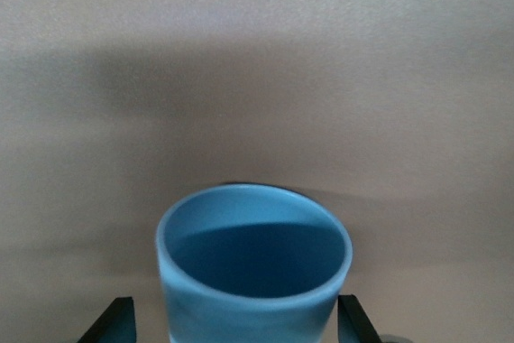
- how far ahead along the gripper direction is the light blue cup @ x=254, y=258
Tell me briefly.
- The axial distance from the jaws to the light blue cup @ x=254, y=258 is 0.9 in.
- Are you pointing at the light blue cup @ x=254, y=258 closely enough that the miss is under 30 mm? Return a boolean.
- true
